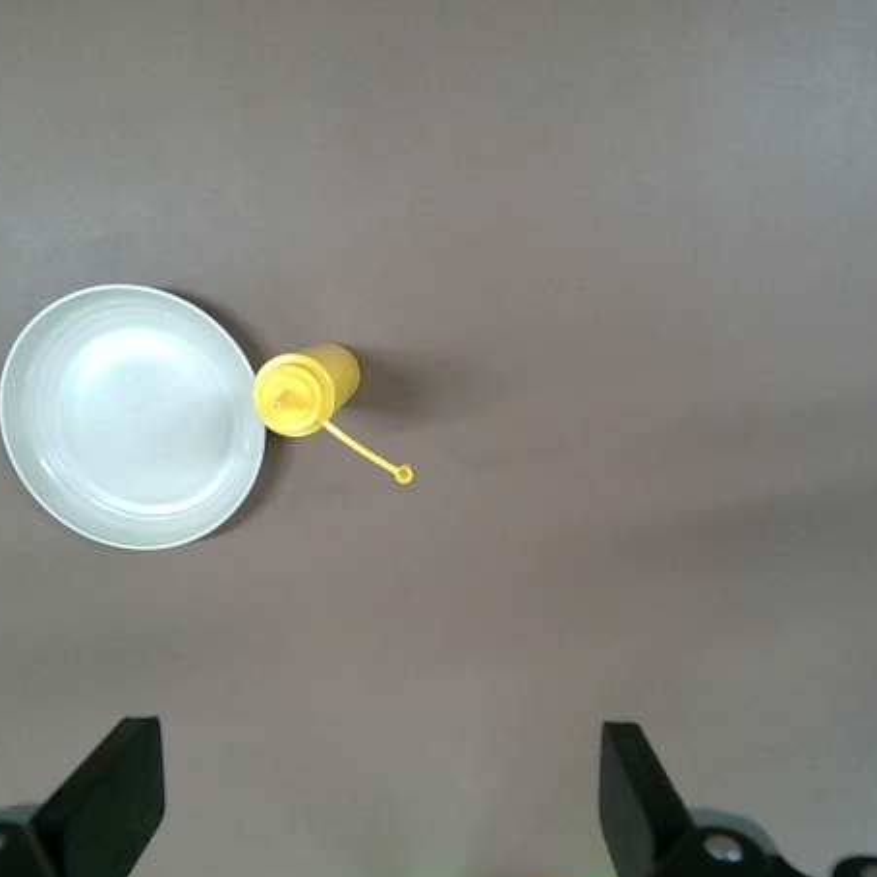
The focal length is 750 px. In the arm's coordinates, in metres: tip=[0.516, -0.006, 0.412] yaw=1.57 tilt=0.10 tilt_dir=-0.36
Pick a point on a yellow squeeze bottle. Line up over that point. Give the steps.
Yellow squeeze bottle: at (304, 387)
Going straight down, the gripper lands at: (438, 432)
Error right in the picture ≈ -0.072 m
Error up in the picture ≈ 0.050 m
Picture right, in the arm's axes = (cos(yaw), sin(yaw)) = (cos(1.57), sin(1.57)) = (0.001, 1.000)
Picture up, in the arm's axes = (-sin(yaw), cos(yaw)) = (-1.000, 0.001)
Move = error right · picture right + error up · picture up = -0.072 · (0.001, 1.000) + 0.050 · (-1.000, 0.001) = (-0.050, -0.072) m
Goal = tip + move = (0.516, -0.006) + (-0.050, -0.072) = (0.466, -0.078) m
Distance to move = √((-0.050)² + (-0.072)²) = 0.088 m
Lined up already (within 0.02 m)? 0.088 ≥ 0.02, so no
